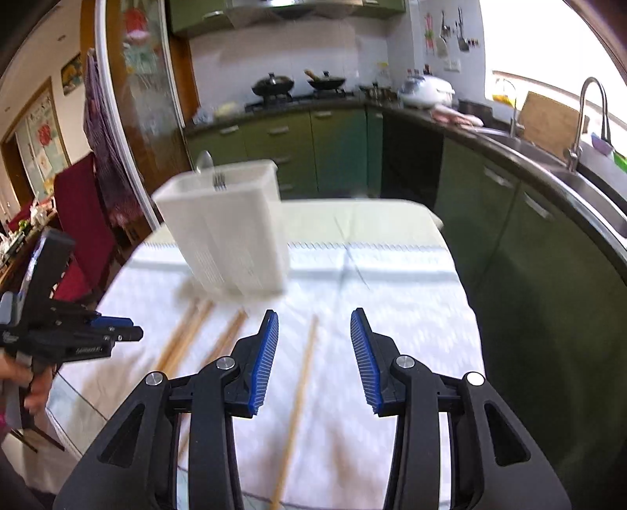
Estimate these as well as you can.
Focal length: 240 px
> Give a pixel on a single chopstick, and its distance along the optical axis in cm.
(302,377), 22 centimeters
> What's the z-distance of the holder from the camera (cm)? A rough figure will do.
25 centimeters.
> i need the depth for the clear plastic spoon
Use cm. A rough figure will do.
No clear plastic spoon in view, so I can't say.
